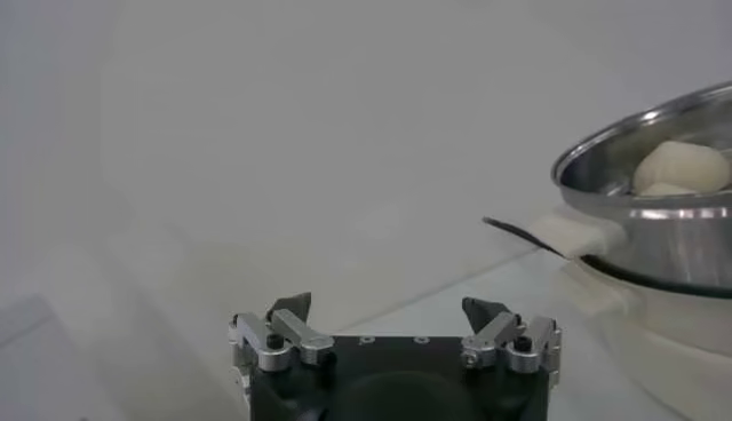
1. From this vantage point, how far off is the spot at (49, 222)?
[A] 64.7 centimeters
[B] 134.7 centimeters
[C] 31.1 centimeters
A
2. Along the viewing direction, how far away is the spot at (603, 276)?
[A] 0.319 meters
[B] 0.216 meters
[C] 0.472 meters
A
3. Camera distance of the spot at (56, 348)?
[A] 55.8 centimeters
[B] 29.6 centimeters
A
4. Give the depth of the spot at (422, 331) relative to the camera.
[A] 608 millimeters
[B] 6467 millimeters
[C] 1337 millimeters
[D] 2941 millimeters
A
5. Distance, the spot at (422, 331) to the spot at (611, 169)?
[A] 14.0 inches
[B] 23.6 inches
A
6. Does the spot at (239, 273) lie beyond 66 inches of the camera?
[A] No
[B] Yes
A
